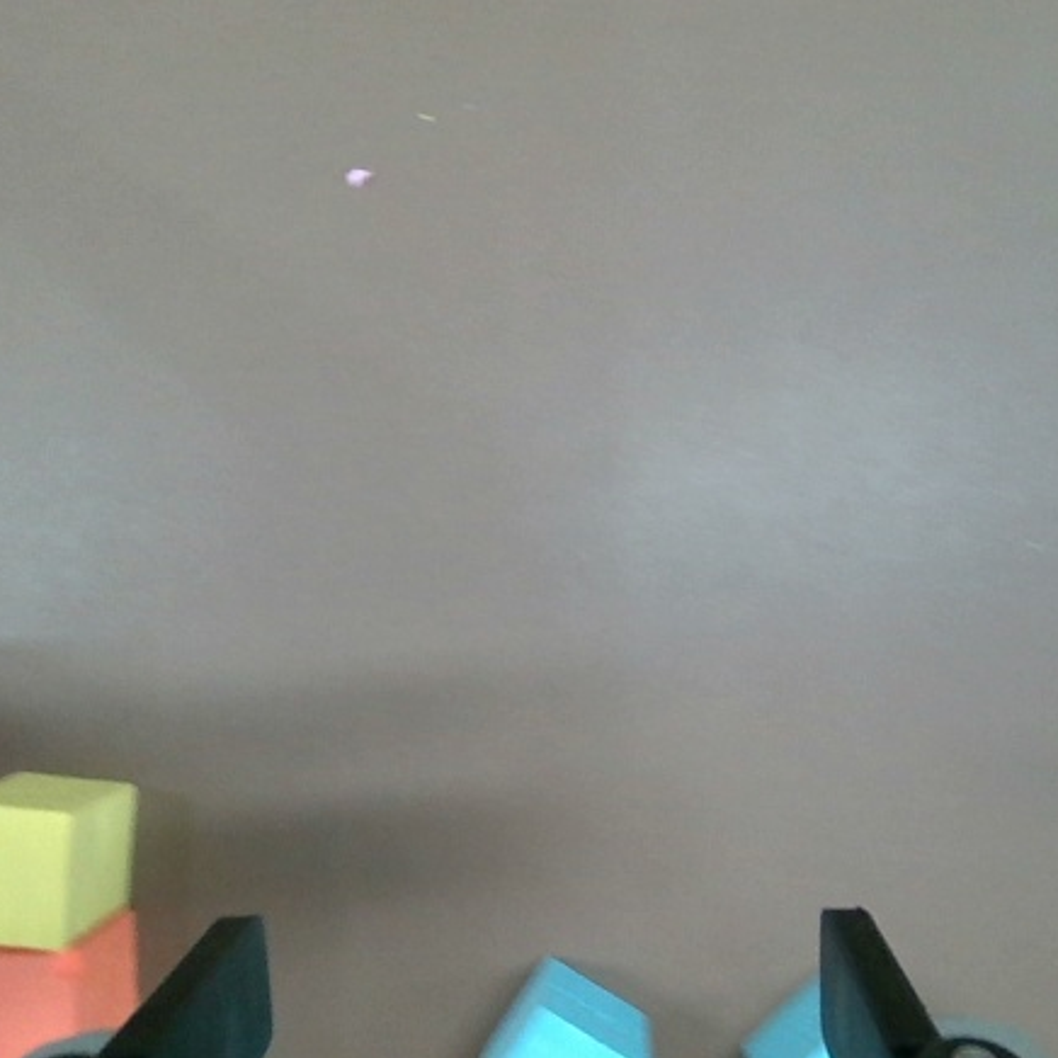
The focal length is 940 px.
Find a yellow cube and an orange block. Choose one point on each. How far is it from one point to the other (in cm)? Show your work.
Yellow cube: at (35, 857), depth ≈ 41.7 cm
Orange block: at (3, 1000), depth ≈ 41.7 cm
Gap in the image plane ≈ 6.6 cm
Depth gap = 41.7 - 41.7 = 0.0 cm
Straight-line distance = sqrt(gap in the image plane^2 + depth gap^2) = sqrt(6.6^2 + 0.0^2) = 6.6 cm
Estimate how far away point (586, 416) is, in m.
0.48
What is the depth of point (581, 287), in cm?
47.9
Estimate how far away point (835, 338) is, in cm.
48.0
